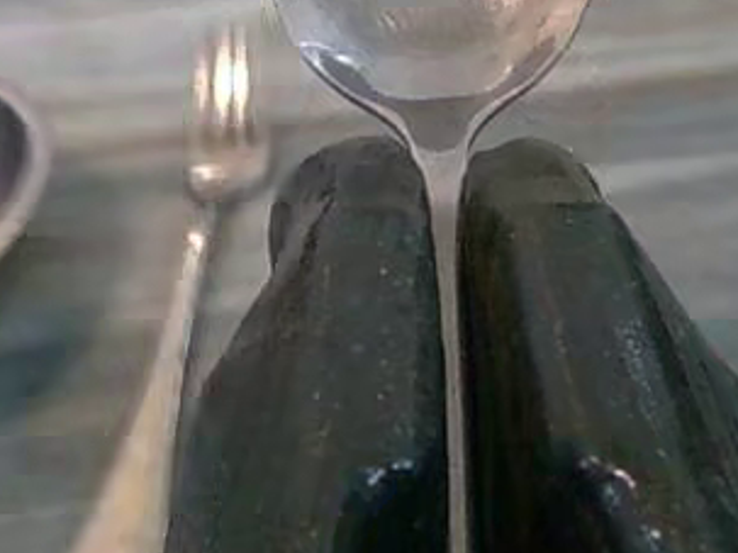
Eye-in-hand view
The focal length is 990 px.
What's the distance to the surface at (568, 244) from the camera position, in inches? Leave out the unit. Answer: 3.0
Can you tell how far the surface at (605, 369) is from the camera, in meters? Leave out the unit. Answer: 0.065
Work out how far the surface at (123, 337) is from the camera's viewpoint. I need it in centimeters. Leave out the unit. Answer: 23.0
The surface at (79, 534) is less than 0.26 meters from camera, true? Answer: Yes.
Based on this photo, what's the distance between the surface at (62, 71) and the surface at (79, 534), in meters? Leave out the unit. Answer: 0.203
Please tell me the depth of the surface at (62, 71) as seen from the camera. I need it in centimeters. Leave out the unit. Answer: 34.4
